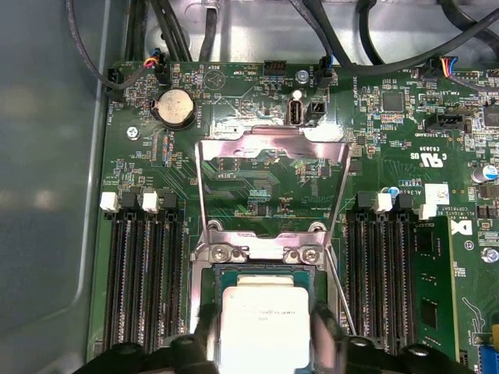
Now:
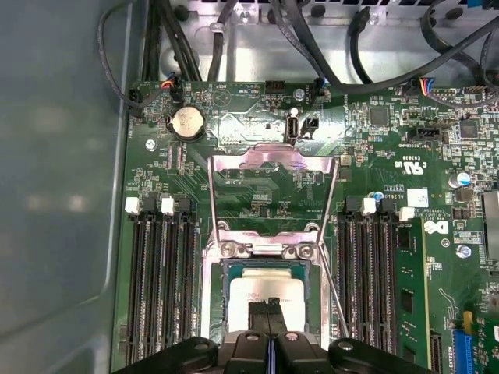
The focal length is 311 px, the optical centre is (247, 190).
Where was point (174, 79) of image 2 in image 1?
[159, 57]
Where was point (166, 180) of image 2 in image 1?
[150, 173]
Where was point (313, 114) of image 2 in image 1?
[318, 99]
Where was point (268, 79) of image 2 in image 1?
[267, 59]
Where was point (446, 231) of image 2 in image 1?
[469, 232]
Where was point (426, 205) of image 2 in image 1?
[446, 202]
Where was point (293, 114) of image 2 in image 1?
[296, 98]
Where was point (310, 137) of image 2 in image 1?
[315, 125]
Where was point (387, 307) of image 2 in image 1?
[404, 319]
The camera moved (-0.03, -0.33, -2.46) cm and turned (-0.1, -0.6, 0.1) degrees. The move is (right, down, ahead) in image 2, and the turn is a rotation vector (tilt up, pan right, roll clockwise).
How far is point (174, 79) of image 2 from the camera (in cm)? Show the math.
In image 1: (159, 57)
Lens distortion: small
Without the rotation = (159, 57) rotated by (0.1, 0.6, -0.1) degrees = (162, 57)
Disparity in y = 57 - 79 = -22 px
Pixels from centre = 57 - 190 = -133 px
Depth = (focal length * move down - pixels from centre * move ahead) / disparity = (311 * (-0.33) - (-133) * (-2.46)) / (-22) = (-102.63 - 327.18) / (-22) = -429.81 / (-22) = 19.5 cm
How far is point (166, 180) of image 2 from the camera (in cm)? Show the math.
In image 1: (150, 173)
Lens distortion: small
Without the rotation = (150, 173) rotated by (0.1, 0.6, -0.1) degrees = (154, 173)
Disparity in x = 154 - 166 = -12 px
Pixels from centre = 154 - 247 = -93 px
Depth = (focal length * move right - pixels from centre * move ahead) / disparity = (311 * (-0.03) - (-93) * (-2.46)) / (-12) = (-9.33 - 228.78) / (-12) = -238.11 / (-12) = 19.8 cm
